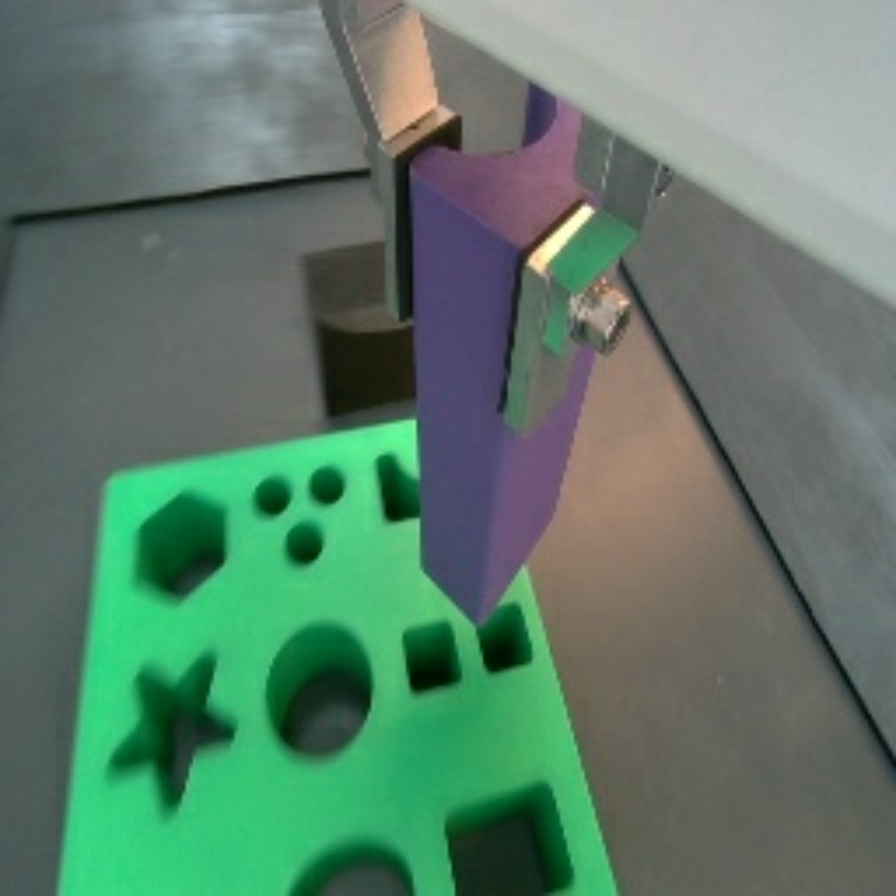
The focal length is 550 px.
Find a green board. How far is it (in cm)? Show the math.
Pixel: (278, 698)
Edges: (85, 659), (551, 659)
Size in the image = 551 - 85 = 466 px
Physical size ~ 23.4 cm
Depth = focal length * physical size / size in the image = 550 * 23.4 / 466 = 27.6 cm
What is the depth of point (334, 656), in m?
0.311
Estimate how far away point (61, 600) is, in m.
0.333
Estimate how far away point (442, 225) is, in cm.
12.5
